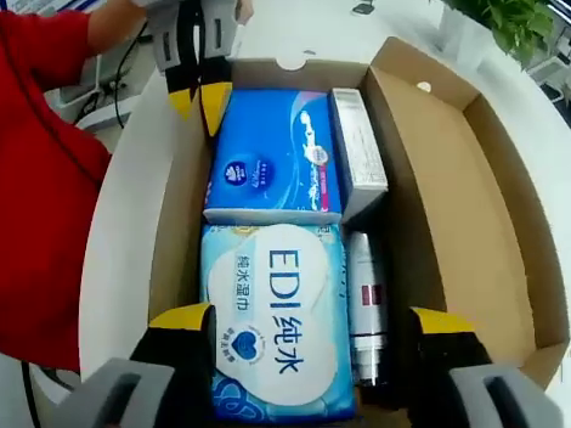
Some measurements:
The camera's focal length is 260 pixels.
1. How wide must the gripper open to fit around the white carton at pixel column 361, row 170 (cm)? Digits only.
3
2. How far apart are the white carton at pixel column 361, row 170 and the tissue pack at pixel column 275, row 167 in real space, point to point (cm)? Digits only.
6
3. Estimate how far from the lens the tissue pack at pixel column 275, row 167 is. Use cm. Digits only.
19
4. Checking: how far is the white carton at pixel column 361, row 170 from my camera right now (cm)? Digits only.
19
